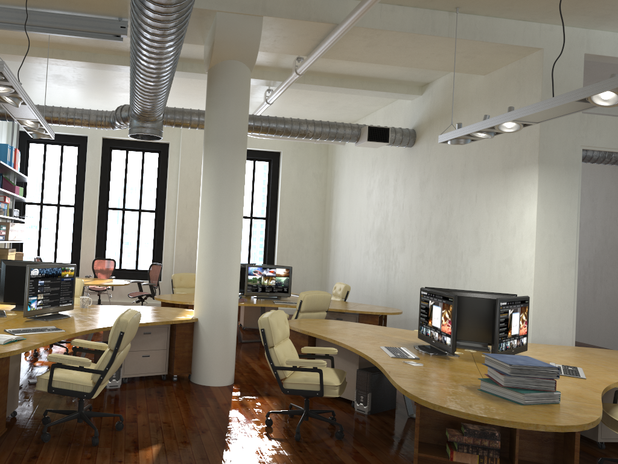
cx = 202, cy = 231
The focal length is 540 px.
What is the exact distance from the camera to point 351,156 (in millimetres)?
11759

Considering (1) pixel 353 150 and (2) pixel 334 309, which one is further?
(1) pixel 353 150

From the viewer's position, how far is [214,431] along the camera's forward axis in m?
4.59

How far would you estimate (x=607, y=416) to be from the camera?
13.5 ft

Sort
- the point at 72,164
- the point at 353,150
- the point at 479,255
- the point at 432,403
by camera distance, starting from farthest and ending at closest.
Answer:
the point at 72,164 > the point at 353,150 > the point at 479,255 > the point at 432,403

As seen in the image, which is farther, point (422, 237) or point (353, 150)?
point (353, 150)

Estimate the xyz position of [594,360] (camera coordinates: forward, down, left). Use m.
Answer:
(4.90, 1.17, -3.59)

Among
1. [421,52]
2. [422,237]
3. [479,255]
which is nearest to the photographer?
[421,52]

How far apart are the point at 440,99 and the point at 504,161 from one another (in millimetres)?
1948

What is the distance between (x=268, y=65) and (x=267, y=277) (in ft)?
11.1

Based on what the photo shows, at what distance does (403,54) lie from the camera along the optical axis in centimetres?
680

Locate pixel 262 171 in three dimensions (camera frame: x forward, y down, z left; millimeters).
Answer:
(21478, -2410, -2438)

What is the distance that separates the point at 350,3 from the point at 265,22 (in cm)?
97

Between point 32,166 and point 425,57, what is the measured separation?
13855mm

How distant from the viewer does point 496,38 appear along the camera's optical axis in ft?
20.6

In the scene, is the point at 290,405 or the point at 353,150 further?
the point at 353,150

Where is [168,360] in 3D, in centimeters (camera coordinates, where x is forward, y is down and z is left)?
(624, 149, 39)

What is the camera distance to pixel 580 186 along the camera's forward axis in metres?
6.40

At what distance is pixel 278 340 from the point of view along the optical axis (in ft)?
15.3

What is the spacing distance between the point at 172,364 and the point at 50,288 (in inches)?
65.3

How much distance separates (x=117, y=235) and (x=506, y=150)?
14145 millimetres

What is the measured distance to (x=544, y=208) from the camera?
20.7ft

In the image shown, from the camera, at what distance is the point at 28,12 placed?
236 inches
